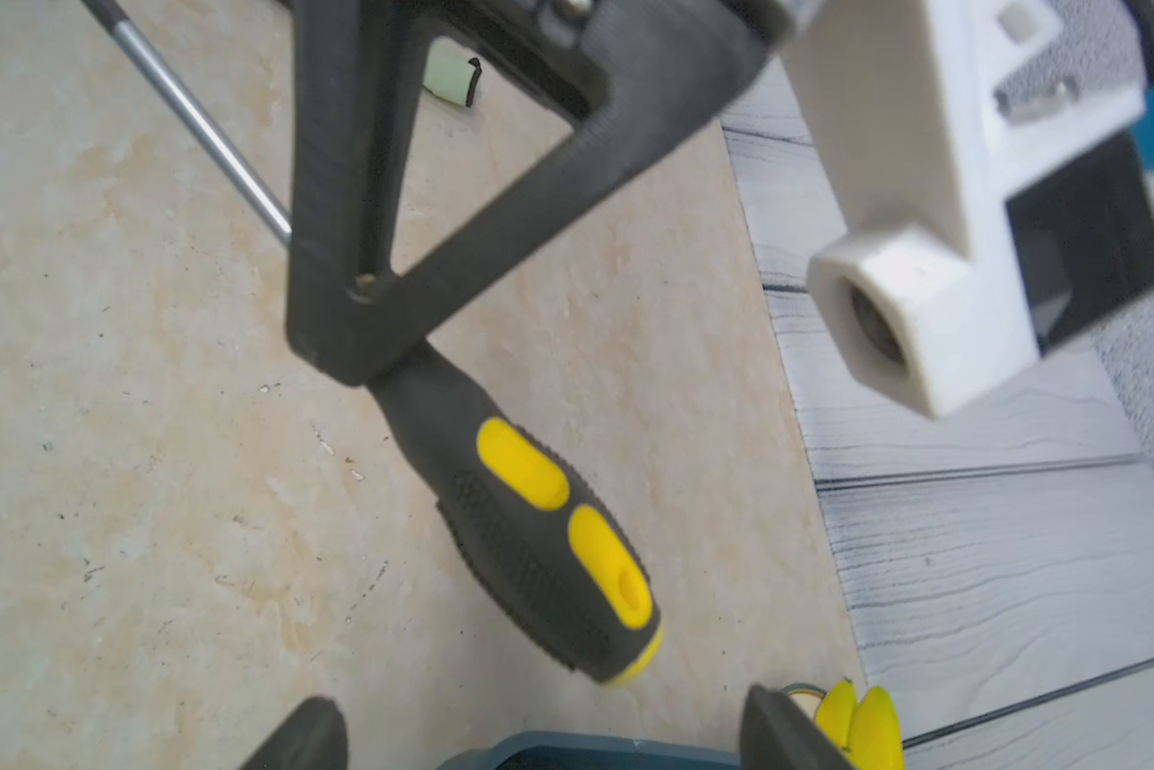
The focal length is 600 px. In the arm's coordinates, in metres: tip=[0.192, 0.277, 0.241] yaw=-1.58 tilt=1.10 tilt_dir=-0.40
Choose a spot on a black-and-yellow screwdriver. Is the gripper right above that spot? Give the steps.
Black-and-yellow screwdriver: pixel (545, 548)
Going straight down, the gripper lands at: (222, 707)
Gap right in the image ≈ -0.003 m
Gap up in the image ≈ 0.021 m
Image right, in the arm's axes = (cos(yaw), sin(yaw)) = (cos(-1.58), sin(-1.58)) = (-0.009, -1.000)
Image up, in the arm's axes = (-sin(yaw), cos(yaw)) = (1.000, -0.009)
Move = gap right × image right + gap up × image up = -0.003 × (-0.009, -1.000) + 0.021 × (1.000, -0.009) = (0.021, 0.003) m
New position = tip + move = (0.192, 0.277) + (0.021, 0.003) = (0.213, 0.280) m
Length of the move = √(0.021² + 0.003²) = 0.021 m
Lined up (within 0.02 m)? 0.021 ≥ 0.02, so no
